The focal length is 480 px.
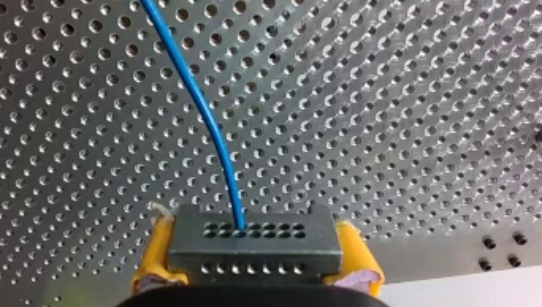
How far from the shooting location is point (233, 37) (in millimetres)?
339

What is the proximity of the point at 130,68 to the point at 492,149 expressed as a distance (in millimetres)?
301

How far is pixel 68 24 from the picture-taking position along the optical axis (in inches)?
12.90

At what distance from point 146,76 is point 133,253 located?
18.1cm

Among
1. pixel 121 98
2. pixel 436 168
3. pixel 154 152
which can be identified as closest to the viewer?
pixel 121 98

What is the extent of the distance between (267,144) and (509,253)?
276mm

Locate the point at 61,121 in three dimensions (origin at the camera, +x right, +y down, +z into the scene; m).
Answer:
(-0.163, -0.025, 0.365)

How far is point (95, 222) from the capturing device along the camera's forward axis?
1.373 ft

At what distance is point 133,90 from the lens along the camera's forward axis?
14.08 inches

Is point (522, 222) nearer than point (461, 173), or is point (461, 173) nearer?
point (461, 173)

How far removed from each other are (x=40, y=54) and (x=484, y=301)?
0.49 meters

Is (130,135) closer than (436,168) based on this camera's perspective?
Yes

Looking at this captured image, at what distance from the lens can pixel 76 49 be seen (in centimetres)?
33.4

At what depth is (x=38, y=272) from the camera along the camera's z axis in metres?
0.45

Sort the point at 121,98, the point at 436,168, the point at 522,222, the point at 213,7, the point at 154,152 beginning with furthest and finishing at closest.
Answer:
1. the point at 522,222
2. the point at 436,168
3. the point at 154,152
4. the point at 121,98
5. the point at 213,7

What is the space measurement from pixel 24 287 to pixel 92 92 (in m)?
0.23

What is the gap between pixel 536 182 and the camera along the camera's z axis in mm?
435

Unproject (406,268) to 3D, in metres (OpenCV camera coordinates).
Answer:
(0.135, 0.115, 0.481)

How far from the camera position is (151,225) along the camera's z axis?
42.4 centimetres

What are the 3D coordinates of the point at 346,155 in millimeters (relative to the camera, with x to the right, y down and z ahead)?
(63, 2, 402)

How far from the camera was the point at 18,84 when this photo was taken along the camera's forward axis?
34.4 centimetres

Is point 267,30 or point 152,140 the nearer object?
point 267,30

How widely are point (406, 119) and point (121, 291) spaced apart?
315 mm
